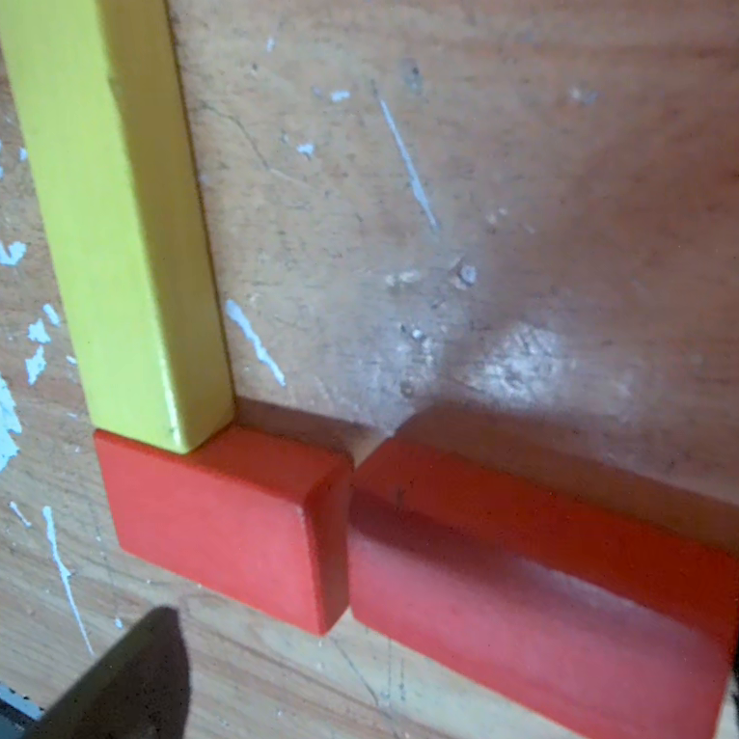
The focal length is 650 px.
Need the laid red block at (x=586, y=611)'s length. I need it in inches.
2.3 inches
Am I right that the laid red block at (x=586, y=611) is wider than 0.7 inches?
yes
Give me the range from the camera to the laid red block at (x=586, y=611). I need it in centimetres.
9.2 centimetres
